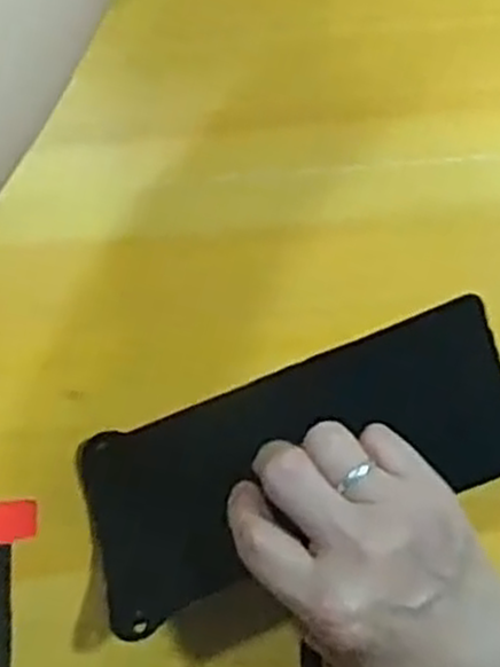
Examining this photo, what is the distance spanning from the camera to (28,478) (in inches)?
16.24

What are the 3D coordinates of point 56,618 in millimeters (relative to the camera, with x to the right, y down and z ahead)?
(-87, 128, 408)

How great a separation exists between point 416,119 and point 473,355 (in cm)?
12.4

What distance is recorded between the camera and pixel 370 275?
1.373 feet

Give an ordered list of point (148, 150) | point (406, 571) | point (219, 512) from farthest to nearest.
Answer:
point (148, 150)
point (219, 512)
point (406, 571)

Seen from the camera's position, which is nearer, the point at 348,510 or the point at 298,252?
the point at 348,510

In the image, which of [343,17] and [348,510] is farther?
[343,17]

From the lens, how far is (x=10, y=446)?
41.3 centimetres

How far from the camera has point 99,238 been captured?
0.416 meters

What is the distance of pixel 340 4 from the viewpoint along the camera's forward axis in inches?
17.56

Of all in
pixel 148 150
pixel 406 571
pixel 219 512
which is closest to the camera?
pixel 406 571

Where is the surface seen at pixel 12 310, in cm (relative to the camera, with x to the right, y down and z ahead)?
(-11.2, -1.1, 41.3)

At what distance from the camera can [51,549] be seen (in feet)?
1.349

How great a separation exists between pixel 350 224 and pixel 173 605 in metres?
0.192

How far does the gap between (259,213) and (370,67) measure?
9.8 centimetres

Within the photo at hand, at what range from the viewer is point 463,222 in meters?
0.423

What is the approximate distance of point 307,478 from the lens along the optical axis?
13.79 inches

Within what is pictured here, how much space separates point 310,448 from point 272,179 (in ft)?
0.470

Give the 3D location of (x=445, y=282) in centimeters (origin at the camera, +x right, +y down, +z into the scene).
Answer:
(9.4, -2.5, 41.6)

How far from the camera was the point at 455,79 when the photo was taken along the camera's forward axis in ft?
1.439

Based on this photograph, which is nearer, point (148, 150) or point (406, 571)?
point (406, 571)

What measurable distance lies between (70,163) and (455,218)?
0.189 meters

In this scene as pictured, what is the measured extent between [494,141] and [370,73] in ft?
0.235
